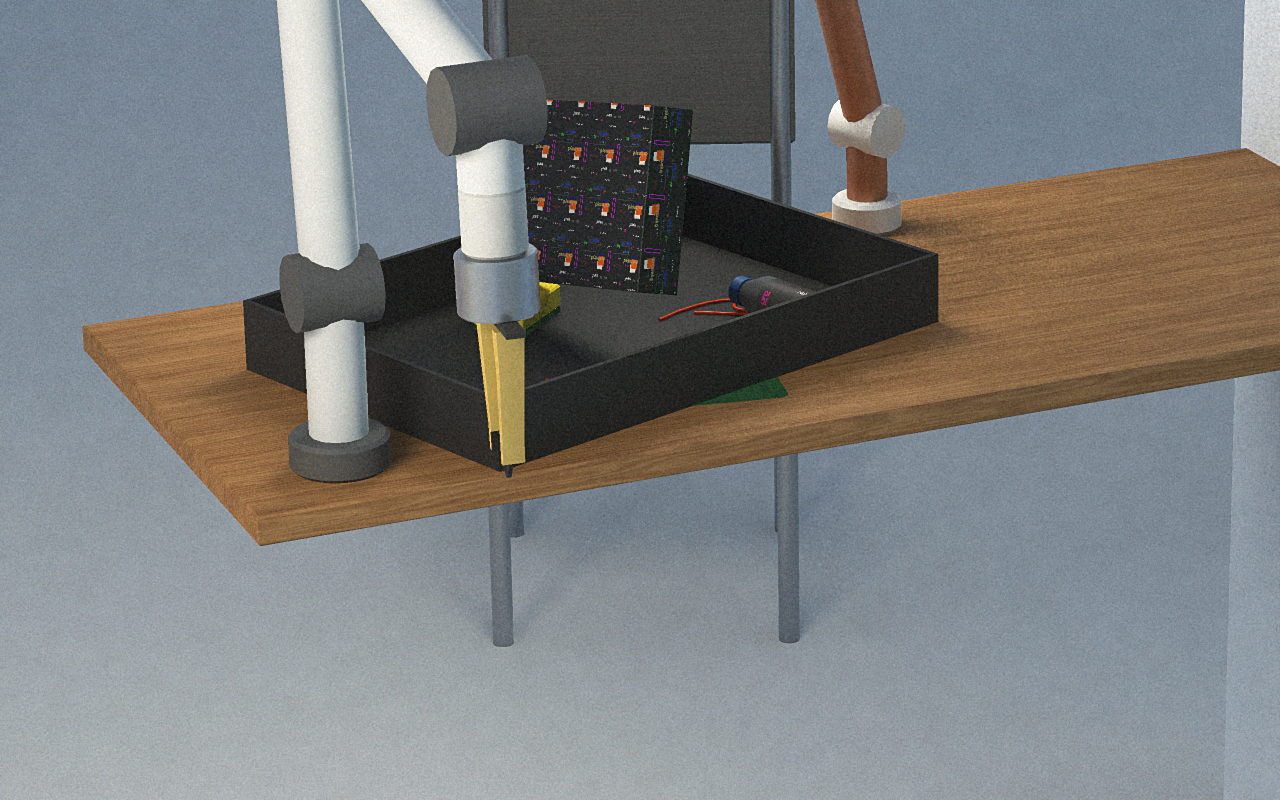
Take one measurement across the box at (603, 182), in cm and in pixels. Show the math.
Actual size: about 18.8 cm
Opposite edges: (594, 287), (610, 103)
Size in the image = sqrt((610 - 594)^2 + (287 - 103)^2) = 185 px
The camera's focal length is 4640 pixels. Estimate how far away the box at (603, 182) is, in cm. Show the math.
Distance = focal length * actual size / size in the image = 4640 * 18.8 / 185 = 471.5 cm
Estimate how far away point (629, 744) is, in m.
5.87
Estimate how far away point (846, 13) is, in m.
4.99
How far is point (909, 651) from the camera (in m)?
6.12
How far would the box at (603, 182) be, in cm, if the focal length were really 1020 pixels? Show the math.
Distance = focal length * actual size / size in the image = 1020 * 18.8 / 185 = 103.7 cm
